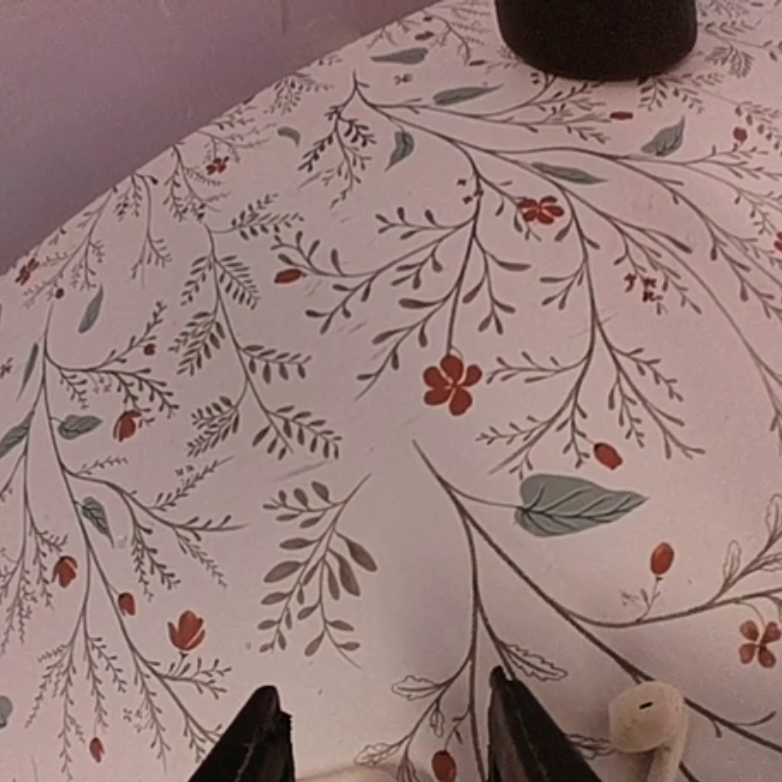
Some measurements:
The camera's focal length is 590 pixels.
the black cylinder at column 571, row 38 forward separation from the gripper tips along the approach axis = 19.1 cm
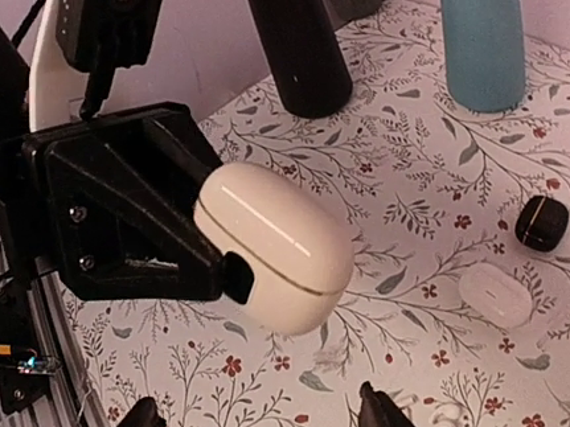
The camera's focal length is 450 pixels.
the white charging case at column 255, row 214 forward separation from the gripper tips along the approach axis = 4.5 cm
